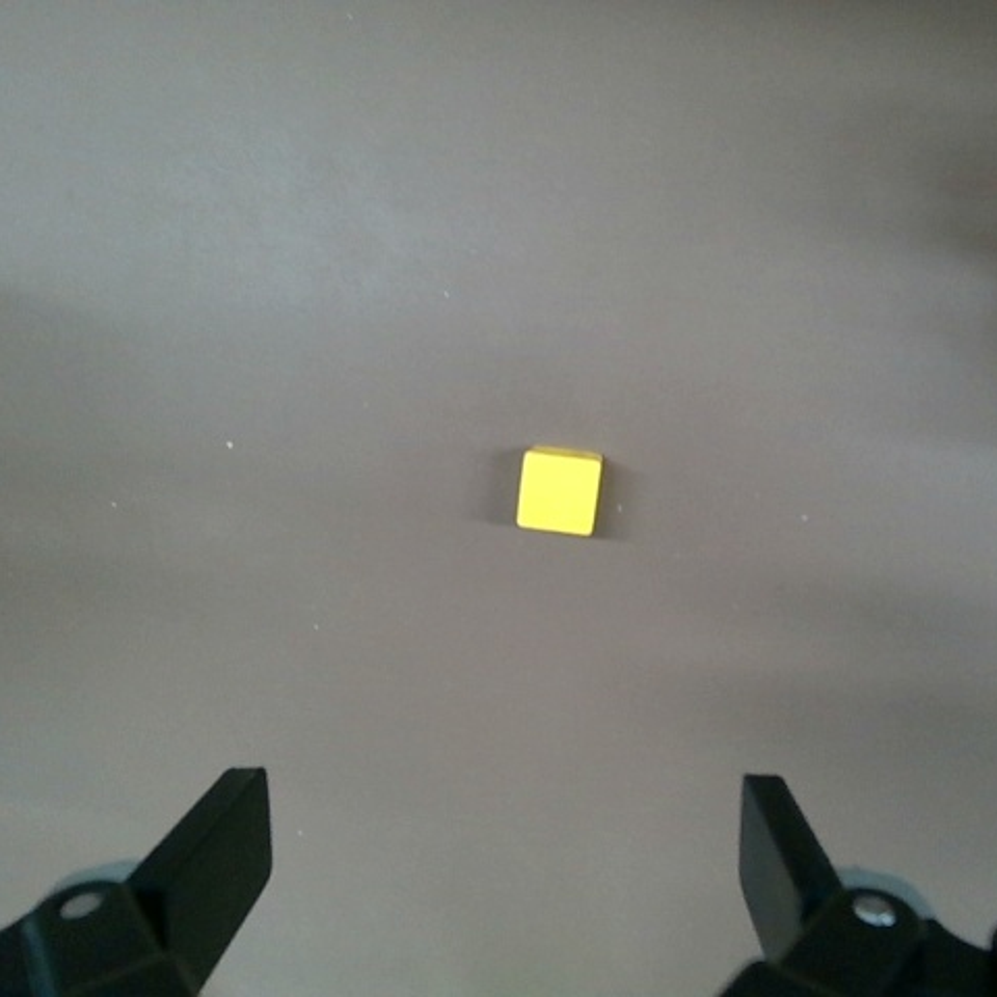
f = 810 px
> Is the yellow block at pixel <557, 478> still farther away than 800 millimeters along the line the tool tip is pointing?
no
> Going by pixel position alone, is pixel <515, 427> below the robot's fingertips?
no
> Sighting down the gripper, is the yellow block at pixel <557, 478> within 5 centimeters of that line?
yes
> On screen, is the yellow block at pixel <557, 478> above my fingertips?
yes
